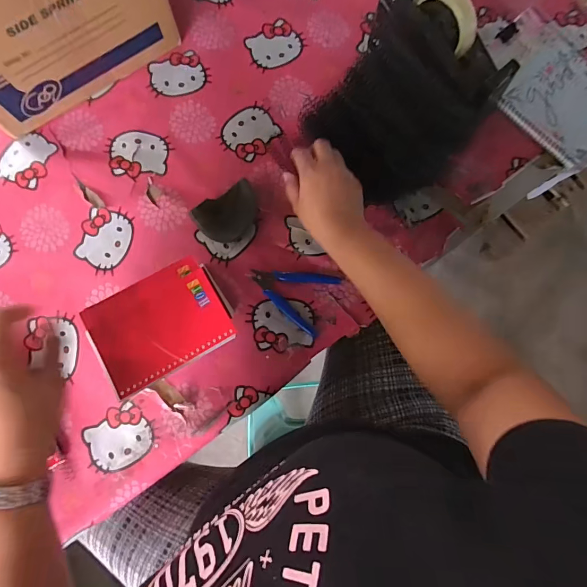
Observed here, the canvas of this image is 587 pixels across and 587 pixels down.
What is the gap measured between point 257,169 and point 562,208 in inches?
41.87

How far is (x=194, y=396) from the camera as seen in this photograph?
0.490 meters

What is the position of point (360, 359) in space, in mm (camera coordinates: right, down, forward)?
(95, 93, 543)

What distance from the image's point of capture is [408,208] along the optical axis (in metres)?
0.540

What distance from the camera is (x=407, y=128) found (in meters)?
0.519

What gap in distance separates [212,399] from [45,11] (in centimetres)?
48.8

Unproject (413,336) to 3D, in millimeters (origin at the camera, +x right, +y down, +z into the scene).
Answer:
(123, 44, 388)

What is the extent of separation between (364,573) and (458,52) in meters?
0.572

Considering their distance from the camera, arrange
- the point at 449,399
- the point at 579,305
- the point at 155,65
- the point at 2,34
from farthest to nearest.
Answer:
the point at 579,305 > the point at 155,65 > the point at 2,34 > the point at 449,399

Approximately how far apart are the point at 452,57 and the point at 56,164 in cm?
55.8

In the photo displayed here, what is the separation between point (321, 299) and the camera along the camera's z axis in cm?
51.2

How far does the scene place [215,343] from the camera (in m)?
0.391

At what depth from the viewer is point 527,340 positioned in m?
1.255

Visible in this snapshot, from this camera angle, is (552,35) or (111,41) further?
(552,35)

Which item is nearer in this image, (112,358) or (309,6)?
(112,358)

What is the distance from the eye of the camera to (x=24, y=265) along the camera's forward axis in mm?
515

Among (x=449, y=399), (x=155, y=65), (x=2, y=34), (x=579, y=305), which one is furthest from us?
(x=579, y=305)

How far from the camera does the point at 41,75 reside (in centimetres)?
48.5

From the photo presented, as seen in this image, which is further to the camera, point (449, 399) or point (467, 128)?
point (467, 128)

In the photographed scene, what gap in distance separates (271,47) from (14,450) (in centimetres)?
60.0

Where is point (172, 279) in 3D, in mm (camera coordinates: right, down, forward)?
(-130, -15, 410)

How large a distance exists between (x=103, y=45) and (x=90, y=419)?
19.18 inches

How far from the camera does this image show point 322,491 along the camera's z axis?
24.5 centimetres
